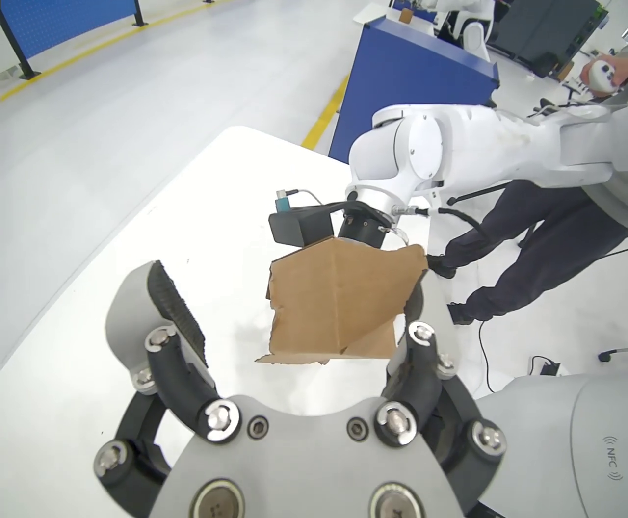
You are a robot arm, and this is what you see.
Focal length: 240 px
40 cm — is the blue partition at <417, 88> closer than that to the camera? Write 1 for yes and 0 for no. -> 0
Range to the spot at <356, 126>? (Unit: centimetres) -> About 130.1 cm from the camera.
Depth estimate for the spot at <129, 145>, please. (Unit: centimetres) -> Maybe 146.2 cm.
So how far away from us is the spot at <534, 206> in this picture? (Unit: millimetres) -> The spot at <534, 206> sits about 751 mm away.
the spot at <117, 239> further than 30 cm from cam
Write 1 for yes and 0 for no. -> 1
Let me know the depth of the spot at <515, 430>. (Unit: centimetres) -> 27.7 cm.
